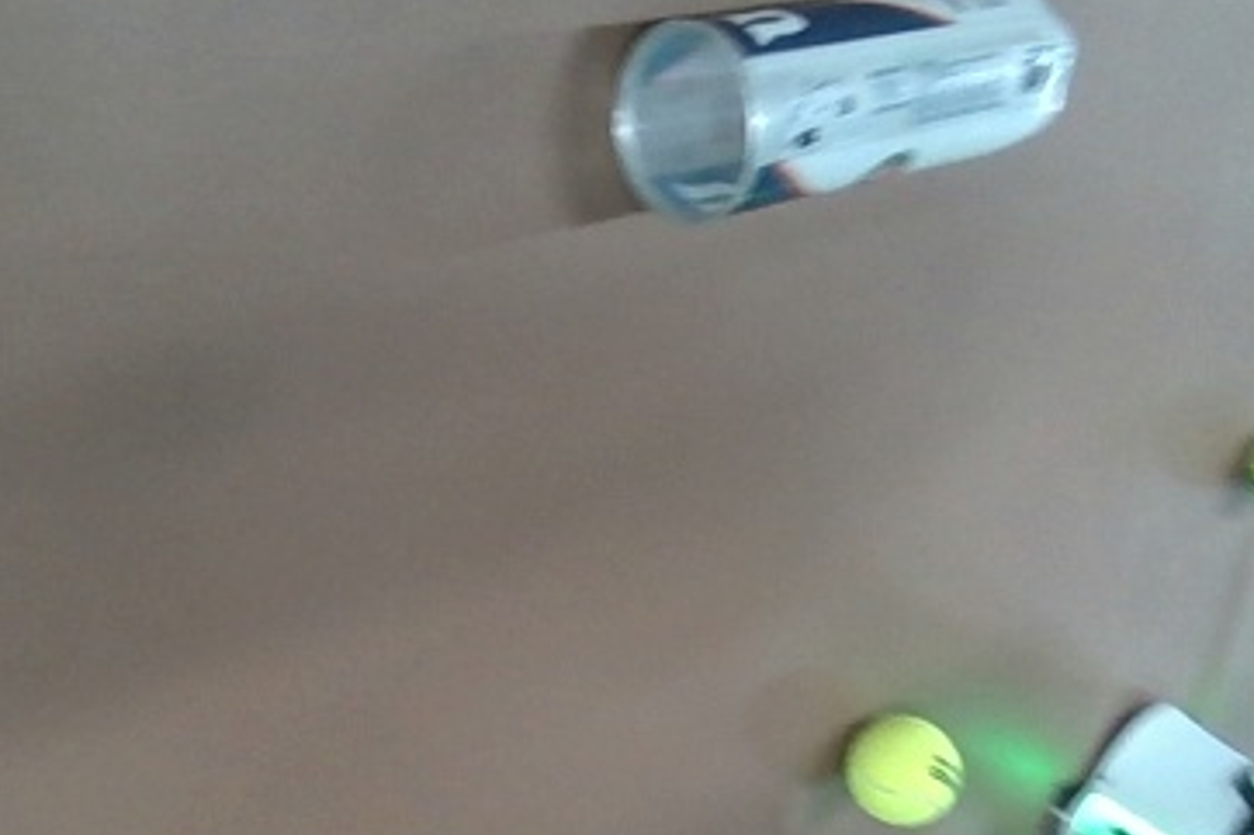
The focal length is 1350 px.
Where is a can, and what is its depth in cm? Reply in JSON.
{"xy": [843, 95], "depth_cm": 52.1}
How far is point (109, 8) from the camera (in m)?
0.41
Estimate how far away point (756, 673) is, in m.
0.75
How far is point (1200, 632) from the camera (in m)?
1.11
